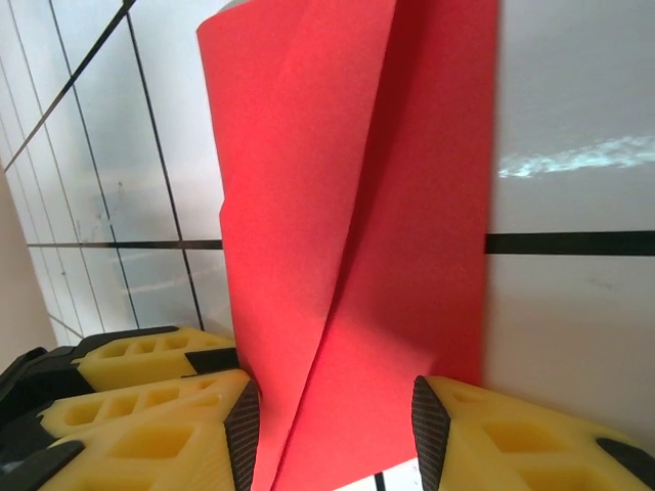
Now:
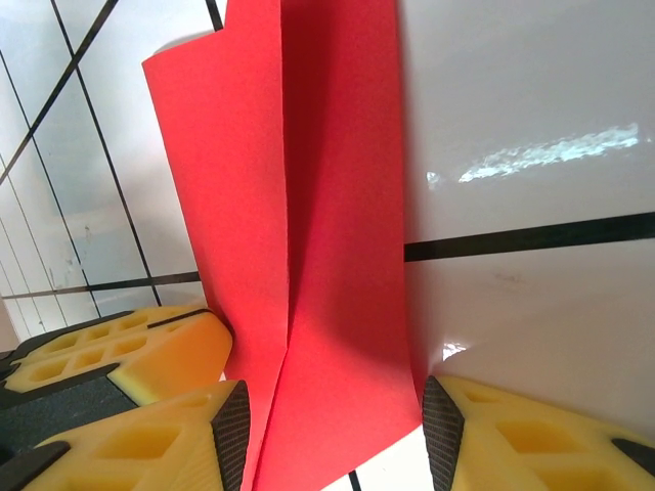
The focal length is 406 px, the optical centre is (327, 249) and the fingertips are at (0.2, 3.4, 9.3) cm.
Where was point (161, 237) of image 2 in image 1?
[198, 202]
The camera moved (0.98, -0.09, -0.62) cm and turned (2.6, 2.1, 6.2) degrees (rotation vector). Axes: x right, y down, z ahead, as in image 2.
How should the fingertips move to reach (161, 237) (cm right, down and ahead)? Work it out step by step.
Match in image 1: (198, 202)
Lens distortion: small
Corrected for the turn = (198, 202) rotated by (-2.6, -2.1, -6.2) degrees = (179, 235)
Parallax in x = 179 - 161 = 18 px
Pixels from centre = 179 - 327 = -148 px
Depth = (focal length * move right - pixels from centre * move ahead) / parallax = (406 * 0.98 - (-148) * (-0.62)) / 18 = (397.88 - 91.76) / 18 = 306.12 / 18 = 17.0 cm
Right of the camera = (x - centre x) * depth / focal length = (161 - 327) * 17.0 / 406 = -7.0 cm
Down from the camera = (y - centre y) * depth / focal length = (237 - 249) * 17.0 / 406 = -0.5 cm
Offset = (right, down, depth) - fingertips = (-7.0, -0.5, 17.0) - (0.2, 3.4, 9.3) = (-7.2, -3.9, 7.7) cm
Between the fingers? no
